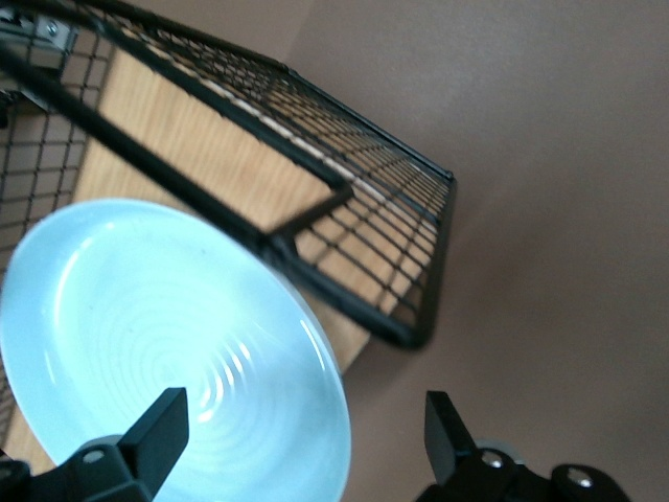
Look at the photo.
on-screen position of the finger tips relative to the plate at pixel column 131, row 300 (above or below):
below
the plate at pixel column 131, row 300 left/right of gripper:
left
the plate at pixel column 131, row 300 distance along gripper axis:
34 millimetres
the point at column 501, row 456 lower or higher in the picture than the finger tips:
lower
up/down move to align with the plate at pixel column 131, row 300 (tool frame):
33 millimetres up
